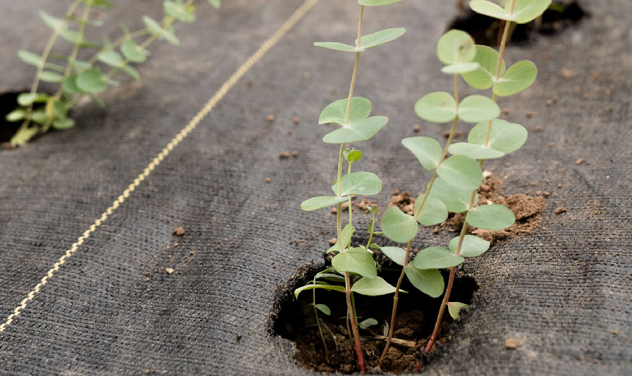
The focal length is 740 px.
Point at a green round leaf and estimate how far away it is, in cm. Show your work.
Location: (356, 131)
Opposite edges: (323, 141), (388, 121)
Size in the image = √((388 - 323)² + (141 - 121)²) = 68 px
Real size ≈ 3.6 cm
Depth = focal length · real size / size in the image = 740 · 3.6 / 68 = 39.2 cm
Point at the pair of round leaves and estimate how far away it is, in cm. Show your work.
Location: (365, 40)
Opposite edges: (314, 45), (405, 31)
Size in the image = √((405 - 314)² + (45 - 31)²) = 92 px
Real size ≈ 4.8 cm
Depth = focal length · real size / size in the image = 740 · 4.8 / 92 = 38.6 cm
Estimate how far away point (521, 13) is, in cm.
37.9
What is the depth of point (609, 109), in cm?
57.9
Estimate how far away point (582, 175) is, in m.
0.509
